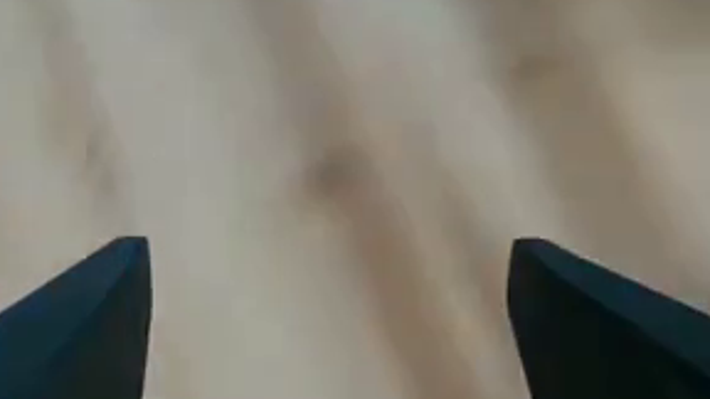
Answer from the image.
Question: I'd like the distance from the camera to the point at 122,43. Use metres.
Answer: 0.357 metres

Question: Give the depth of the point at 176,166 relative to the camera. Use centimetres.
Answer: 35.7 centimetres

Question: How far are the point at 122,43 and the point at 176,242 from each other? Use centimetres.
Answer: 9.6 centimetres

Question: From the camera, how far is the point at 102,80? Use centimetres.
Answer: 35.8 centimetres

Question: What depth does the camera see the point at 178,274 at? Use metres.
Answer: 0.359 metres

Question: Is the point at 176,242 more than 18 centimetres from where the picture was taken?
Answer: Yes

